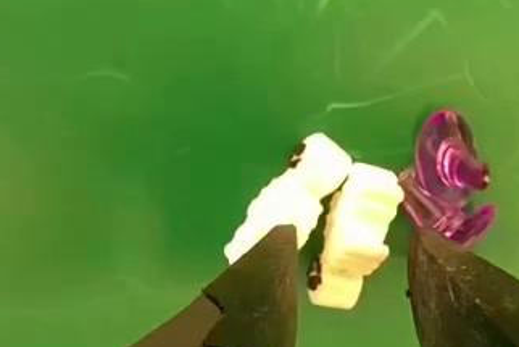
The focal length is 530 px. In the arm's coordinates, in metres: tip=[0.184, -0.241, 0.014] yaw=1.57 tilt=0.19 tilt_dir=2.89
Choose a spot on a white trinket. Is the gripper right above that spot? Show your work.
White trinket: at (348, 238)
Where the gripper would land: (362, 243)
Offset right in the image ≈ -0.003 m
Offset up in the image ≈ 0.002 m
Image right, in the arm's axes = (cos(yaw), sin(yaw)) = (cos(1.57), sin(1.57)) = (0.001, 1.000)
Image up, in the arm's axes = (-sin(yaw), cos(yaw)) = (-1.000, 0.001)
Move = offset right · image right + offset up · image up = -0.003 · (0.001, 1.000) + 0.002 · (-1.000, 0.001) = (-0.002, -0.003) m
New position = tip + move = (0.184, -0.241) + (-0.002, -0.003) = (0.182, -0.244) m
Length of the move = √((-0.002)² + (-0.003)²) = 0.004 m
Lined up (within 0.02 m)? 0.004 < 0.02, so yes
